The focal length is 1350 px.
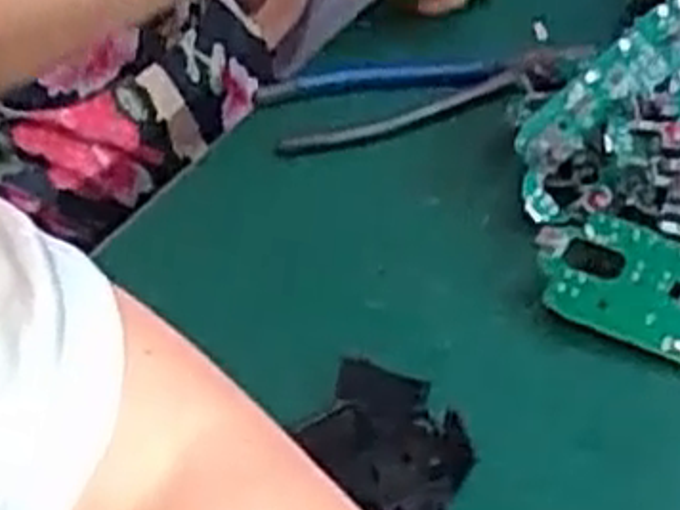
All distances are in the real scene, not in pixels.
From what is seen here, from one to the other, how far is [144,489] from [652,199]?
29.3cm

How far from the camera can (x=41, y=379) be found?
0.215m

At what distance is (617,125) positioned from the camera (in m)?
0.478

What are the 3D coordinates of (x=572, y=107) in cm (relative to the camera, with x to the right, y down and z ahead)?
(8.4, -5.3, 49.4)

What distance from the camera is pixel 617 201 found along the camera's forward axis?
1.556 feet

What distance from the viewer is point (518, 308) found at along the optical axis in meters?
0.452

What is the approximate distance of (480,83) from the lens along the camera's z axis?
0.580 metres

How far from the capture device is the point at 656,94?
480mm

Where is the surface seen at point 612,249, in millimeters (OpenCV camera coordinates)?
(91, -2, 454)

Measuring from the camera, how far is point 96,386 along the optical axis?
0.220 meters

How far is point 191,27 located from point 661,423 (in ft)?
1.408

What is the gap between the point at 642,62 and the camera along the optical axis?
1.630ft

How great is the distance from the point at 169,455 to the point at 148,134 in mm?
520

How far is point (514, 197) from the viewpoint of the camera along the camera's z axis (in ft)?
1.672

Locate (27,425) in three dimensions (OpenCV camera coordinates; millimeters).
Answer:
(-49, 27, 210)
